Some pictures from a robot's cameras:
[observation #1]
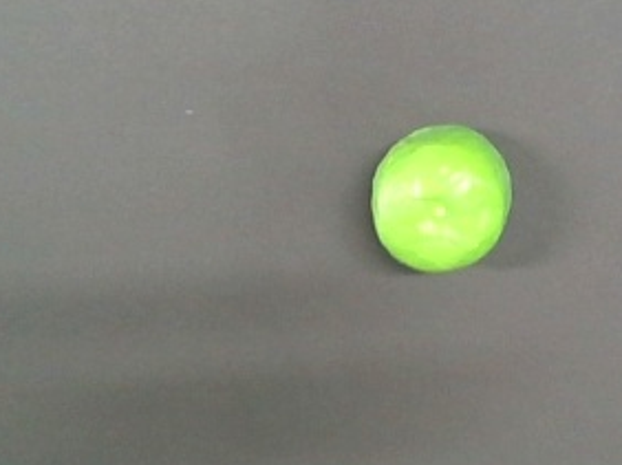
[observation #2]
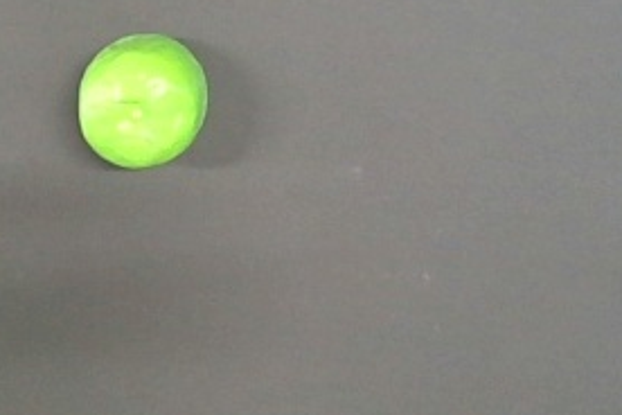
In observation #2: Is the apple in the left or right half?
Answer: Left.
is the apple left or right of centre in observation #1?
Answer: Right.
